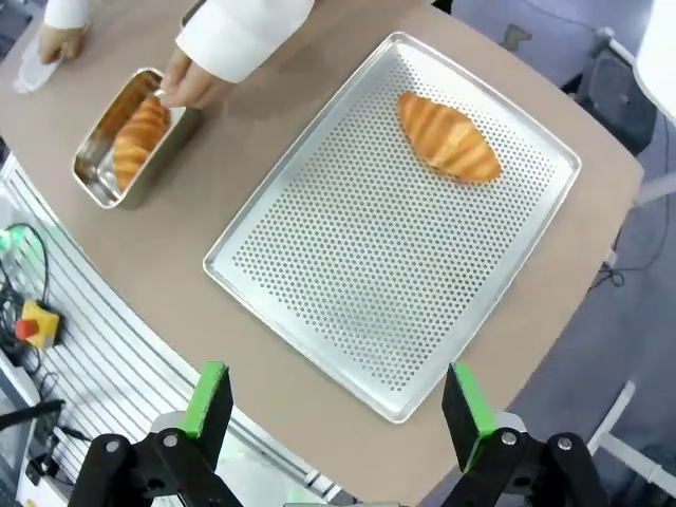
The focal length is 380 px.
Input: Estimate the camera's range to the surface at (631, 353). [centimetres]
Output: 119.9 centimetres
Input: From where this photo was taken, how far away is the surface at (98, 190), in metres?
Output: 0.455 metres
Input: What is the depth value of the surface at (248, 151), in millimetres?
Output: 466 millimetres
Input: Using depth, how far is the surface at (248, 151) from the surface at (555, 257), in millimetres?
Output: 408 millimetres
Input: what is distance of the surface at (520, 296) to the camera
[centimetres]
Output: 42.3 centimetres
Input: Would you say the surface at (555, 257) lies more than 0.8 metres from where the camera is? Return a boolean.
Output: False
